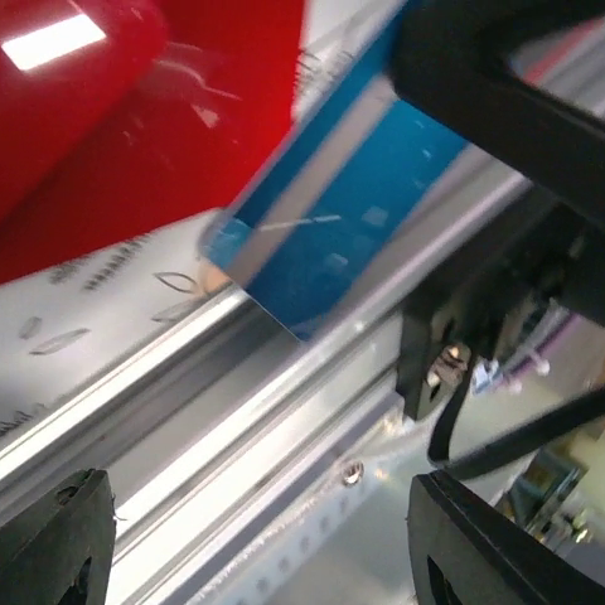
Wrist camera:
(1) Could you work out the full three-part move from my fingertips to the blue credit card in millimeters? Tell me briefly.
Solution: You'd move 10 millimeters to the right, 39 millimeters up and 37 millimeters forward.
